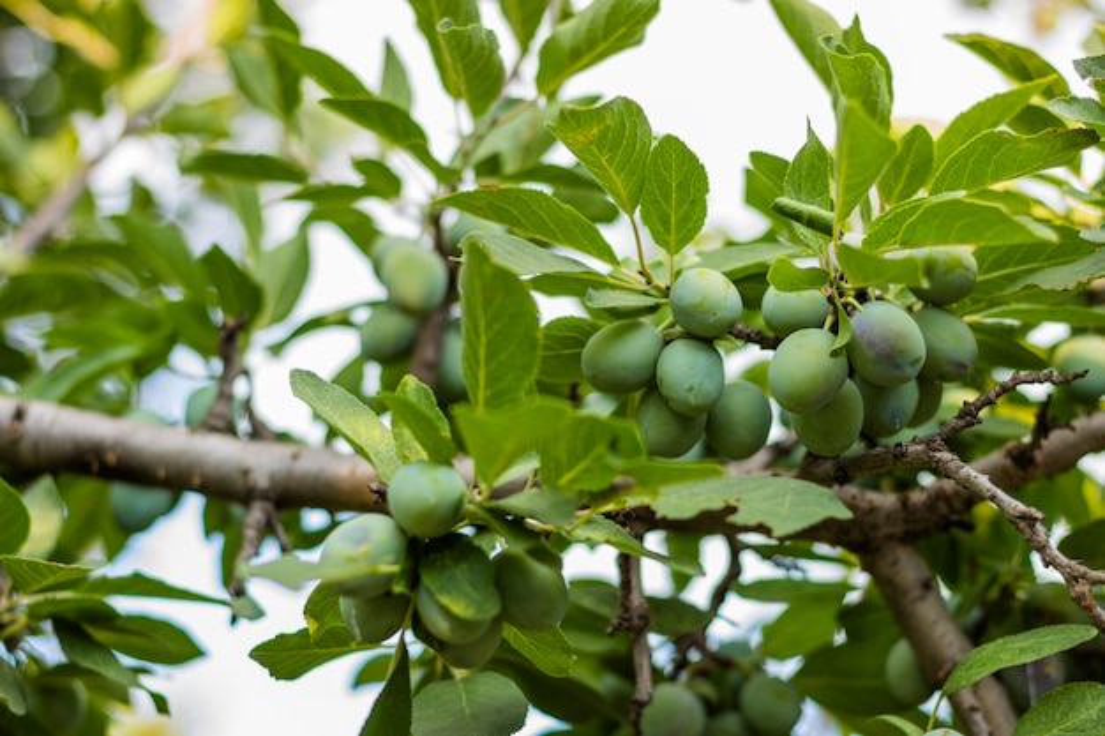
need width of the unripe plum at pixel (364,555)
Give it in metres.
Around 0.033 metres across.

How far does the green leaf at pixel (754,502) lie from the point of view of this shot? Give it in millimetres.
645 millimetres.

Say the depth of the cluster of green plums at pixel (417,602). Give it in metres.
0.650 metres, roughly.

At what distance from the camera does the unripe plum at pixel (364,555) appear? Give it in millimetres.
Around 631 millimetres.

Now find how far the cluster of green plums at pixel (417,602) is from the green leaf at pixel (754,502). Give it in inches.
The distance is about 5.1 inches.

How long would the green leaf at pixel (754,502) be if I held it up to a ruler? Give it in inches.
Approximately 2.7 inches.

